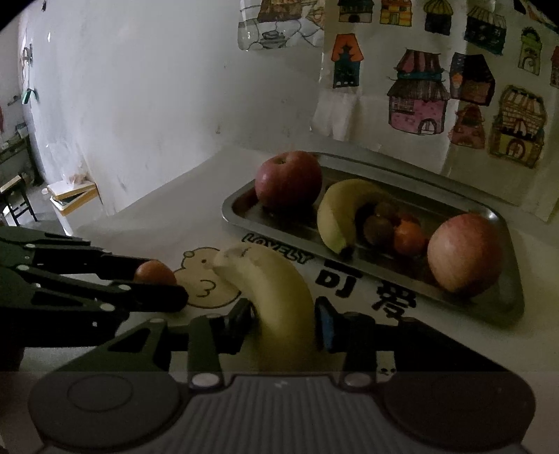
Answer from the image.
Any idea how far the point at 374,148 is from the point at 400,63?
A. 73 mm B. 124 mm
B.
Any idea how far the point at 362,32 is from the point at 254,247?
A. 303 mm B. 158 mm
A.
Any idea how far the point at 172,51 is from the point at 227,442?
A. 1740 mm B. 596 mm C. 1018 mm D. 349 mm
B.
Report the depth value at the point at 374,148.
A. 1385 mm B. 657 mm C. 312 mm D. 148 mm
C.
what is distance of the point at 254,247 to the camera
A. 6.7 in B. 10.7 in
A.
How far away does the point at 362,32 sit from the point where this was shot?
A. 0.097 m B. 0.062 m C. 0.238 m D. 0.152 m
C.
